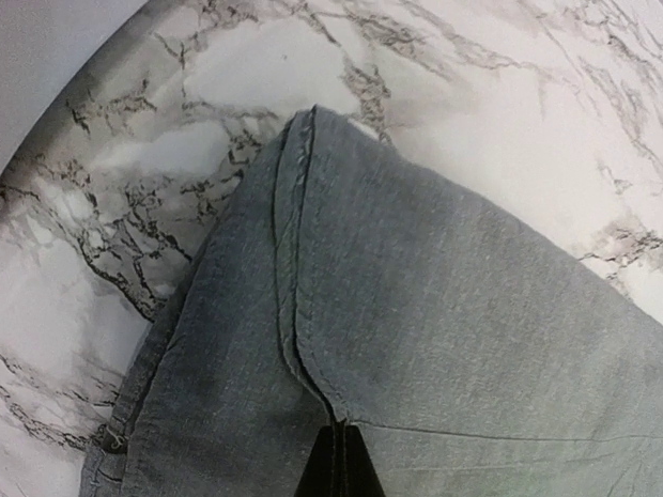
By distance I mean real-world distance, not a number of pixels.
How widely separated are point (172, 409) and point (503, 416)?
12.5 centimetres

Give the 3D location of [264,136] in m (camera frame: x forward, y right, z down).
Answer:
(0.110, -0.021, -0.036)

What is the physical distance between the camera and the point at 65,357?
0.097m

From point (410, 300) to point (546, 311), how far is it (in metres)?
0.065

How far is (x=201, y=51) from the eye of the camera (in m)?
0.105

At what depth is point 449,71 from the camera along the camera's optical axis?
0.406ft

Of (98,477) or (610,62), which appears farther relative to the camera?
(610,62)

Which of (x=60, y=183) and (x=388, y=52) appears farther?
(x=388, y=52)

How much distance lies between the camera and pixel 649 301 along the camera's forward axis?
15.5 centimetres

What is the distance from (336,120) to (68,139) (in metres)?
0.092

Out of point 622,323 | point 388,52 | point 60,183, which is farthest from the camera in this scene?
point 622,323

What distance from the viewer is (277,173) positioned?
0.357 feet

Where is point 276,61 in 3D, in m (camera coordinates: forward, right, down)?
(0.110, -0.019, -0.063)

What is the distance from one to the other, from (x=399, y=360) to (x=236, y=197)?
0.075 metres

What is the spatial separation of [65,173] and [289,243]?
8.1cm

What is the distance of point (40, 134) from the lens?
0.094 m

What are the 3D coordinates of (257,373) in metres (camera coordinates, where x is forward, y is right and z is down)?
(0.106, -0.023, 0.039)

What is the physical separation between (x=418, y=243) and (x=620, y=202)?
128mm

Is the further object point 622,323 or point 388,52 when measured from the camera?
point 622,323

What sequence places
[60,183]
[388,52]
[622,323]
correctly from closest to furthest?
[60,183] < [388,52] < [622,323]

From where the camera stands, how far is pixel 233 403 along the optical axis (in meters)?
0.105

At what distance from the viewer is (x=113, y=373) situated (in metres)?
0.101

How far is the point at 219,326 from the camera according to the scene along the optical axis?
0.105 m
